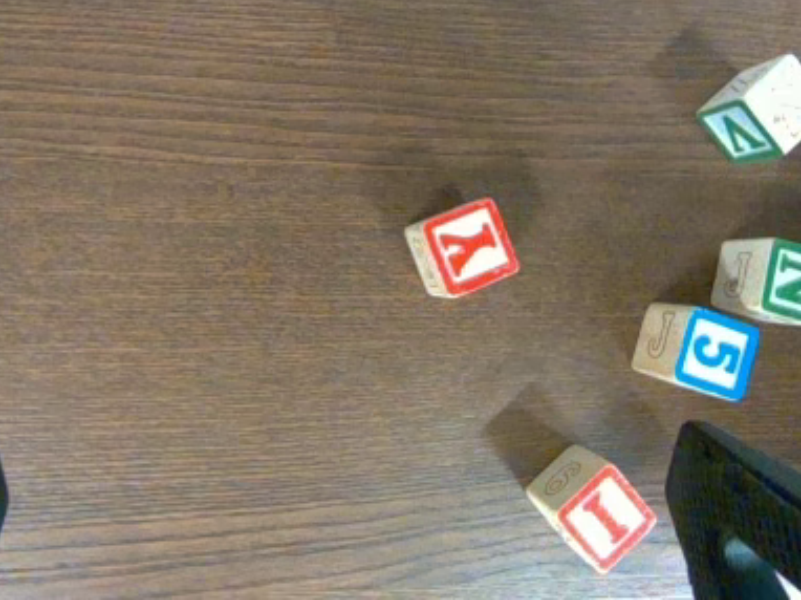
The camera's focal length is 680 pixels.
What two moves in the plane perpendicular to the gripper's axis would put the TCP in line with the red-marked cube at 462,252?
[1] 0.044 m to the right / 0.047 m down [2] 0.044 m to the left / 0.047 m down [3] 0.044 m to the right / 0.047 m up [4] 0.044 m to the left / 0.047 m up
1
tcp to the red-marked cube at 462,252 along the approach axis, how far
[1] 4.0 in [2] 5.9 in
2
